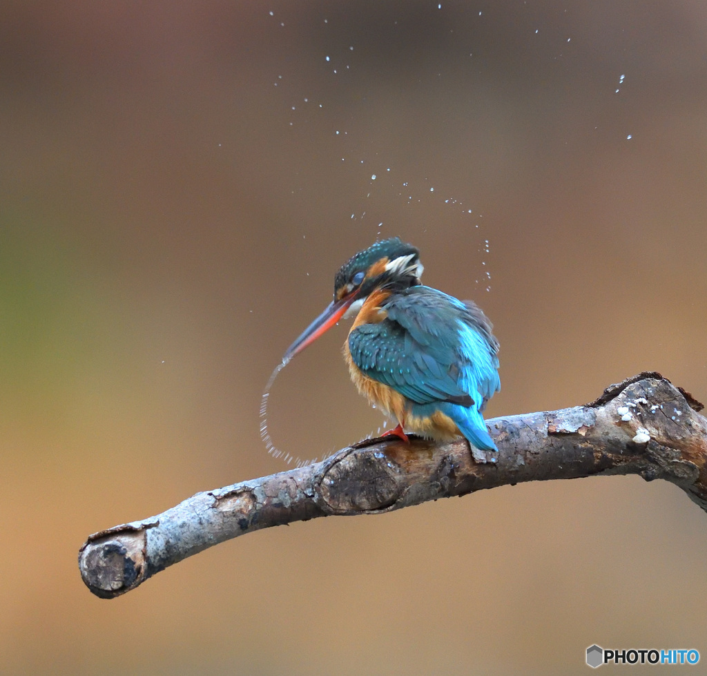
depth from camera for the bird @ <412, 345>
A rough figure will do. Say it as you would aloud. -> Forty-seven centimetres
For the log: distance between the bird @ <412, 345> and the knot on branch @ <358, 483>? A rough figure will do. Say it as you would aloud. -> Seven centimetres
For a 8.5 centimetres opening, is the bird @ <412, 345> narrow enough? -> Yes
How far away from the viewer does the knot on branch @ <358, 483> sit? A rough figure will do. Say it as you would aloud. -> Forty-four centimetres
